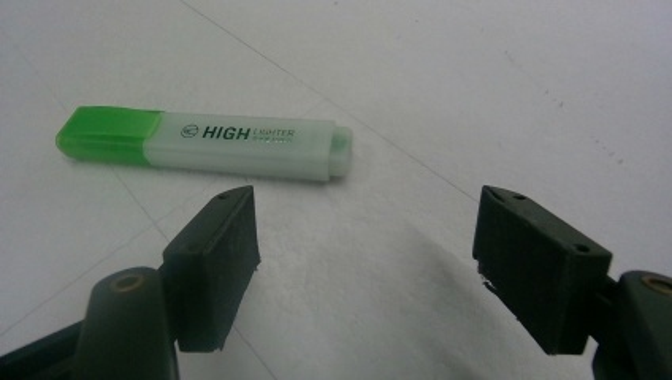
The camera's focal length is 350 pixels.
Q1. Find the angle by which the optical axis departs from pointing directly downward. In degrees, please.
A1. 32

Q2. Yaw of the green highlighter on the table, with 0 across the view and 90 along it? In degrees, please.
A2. 7

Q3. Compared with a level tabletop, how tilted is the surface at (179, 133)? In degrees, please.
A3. 6

